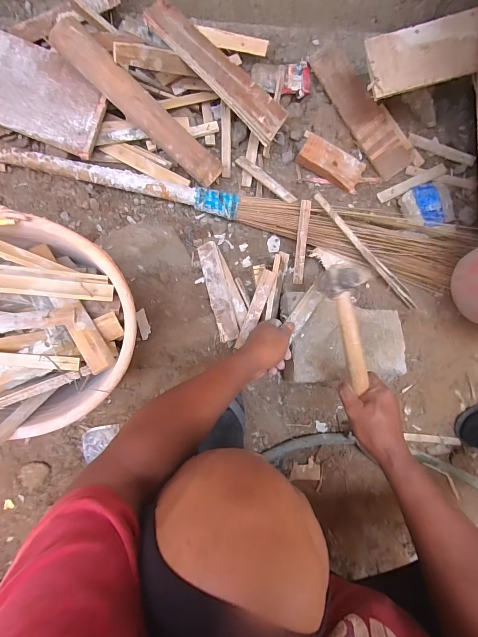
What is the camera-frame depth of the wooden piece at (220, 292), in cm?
64.4
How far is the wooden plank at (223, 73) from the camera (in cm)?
63.3
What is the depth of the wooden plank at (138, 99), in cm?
61.0
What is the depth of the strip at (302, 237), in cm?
66.3
